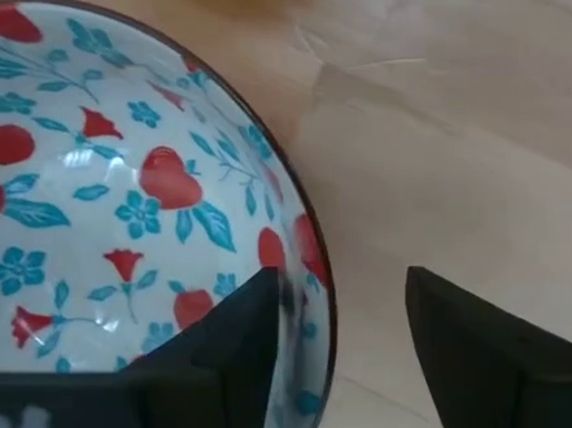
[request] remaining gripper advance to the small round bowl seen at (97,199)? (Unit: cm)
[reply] 2.0 centimetres
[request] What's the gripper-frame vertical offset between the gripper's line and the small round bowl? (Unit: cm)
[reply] Up by 1.5 centimetres
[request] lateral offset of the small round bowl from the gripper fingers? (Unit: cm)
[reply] Left by 7.0 centimetres
